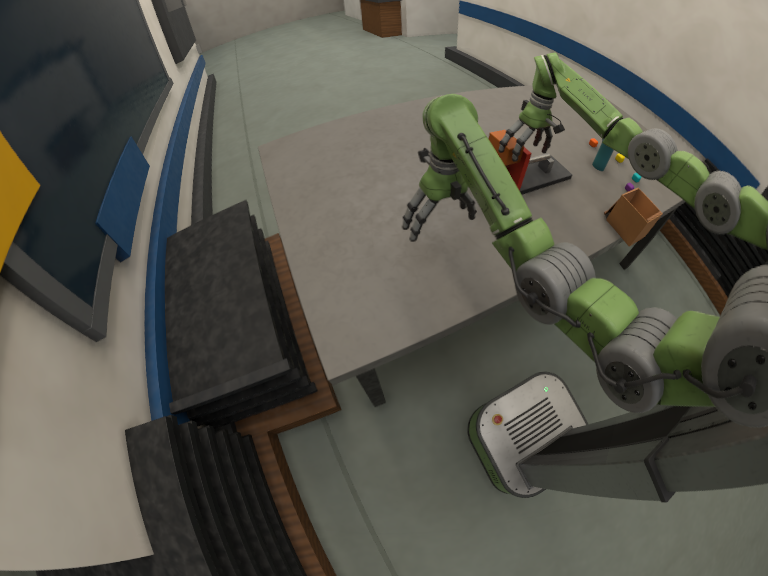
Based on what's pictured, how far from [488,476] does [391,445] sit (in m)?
0.465

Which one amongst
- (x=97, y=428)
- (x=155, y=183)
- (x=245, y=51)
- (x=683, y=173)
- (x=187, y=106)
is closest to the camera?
(x=683, y=173)

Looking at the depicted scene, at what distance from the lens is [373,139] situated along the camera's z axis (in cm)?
107.0

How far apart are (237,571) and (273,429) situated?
2.356 ft

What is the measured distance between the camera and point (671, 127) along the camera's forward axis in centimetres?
143.9

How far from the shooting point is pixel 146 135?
128.4cm

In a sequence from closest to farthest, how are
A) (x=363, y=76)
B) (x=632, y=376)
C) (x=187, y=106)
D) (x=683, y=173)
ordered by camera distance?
(x=632, y=376) < (x=683, y=173) < (x=187, y=106) < (x=363, y=76)

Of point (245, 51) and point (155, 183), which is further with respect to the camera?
point (245, 51)

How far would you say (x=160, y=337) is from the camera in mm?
1001

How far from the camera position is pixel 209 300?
3.670ft

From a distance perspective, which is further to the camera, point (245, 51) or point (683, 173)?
point (245, 51)

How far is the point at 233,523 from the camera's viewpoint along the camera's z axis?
702 millimetres

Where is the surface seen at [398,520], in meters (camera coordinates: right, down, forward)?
(0.065, 1.038, 1.123)

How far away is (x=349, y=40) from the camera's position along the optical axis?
437.8 centimetres

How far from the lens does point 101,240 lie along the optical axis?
0.777 meters

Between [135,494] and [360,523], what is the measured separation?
95.7 centimetres

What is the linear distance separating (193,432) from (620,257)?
2541 millimetres

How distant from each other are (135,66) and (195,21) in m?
7.741

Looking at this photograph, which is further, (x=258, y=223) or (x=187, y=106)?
(x=187, y=106)

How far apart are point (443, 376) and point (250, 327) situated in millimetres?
921

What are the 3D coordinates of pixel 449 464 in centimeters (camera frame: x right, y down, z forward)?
(29.8, 80.4, 124.3)

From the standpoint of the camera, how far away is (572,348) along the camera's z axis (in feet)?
4.819

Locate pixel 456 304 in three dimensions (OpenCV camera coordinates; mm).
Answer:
(169, 38, 712)
